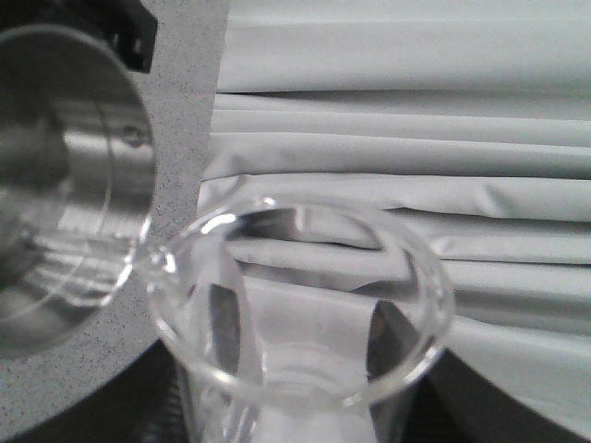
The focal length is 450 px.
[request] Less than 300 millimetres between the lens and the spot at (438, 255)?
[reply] No
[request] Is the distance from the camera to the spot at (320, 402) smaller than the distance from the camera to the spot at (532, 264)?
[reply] Yes
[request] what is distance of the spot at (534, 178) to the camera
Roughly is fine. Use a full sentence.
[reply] The spot at (534, 178) sits 492 millimetres from the camera.
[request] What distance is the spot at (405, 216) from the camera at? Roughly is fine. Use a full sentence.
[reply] The distance from the camera to the spot at (405, 216) is 506 millimetres.
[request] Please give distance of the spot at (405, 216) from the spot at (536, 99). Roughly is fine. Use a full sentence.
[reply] The direct distance between the spot at (405, 216) and the spot at (536, 99) works out to 210 millimetres.
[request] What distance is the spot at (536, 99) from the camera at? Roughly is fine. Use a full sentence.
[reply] The image puts the spot at (536, 99) at a depth of 532 millimetres.
